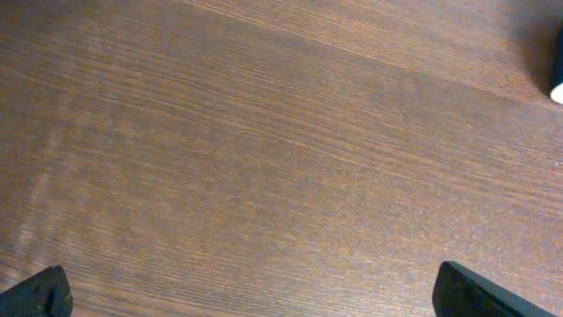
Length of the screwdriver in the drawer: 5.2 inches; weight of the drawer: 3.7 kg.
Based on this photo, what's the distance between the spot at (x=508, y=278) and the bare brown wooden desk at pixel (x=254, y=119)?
Best guess: 267 millimeters.
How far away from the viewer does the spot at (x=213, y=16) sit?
Looks like 337 millimeters.
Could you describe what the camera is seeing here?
The view is mostly a bare brown surface with streaky grain running across it. Two dark gripper tips poke in at the bottom corners, and a dark object with a white end is partly visible at the right edge near the top.
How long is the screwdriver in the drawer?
5.2 inches
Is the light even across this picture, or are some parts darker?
It's uneven, with the upper left looking darker than the lower right.
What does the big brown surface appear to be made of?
Wood, or a wood-look laminate
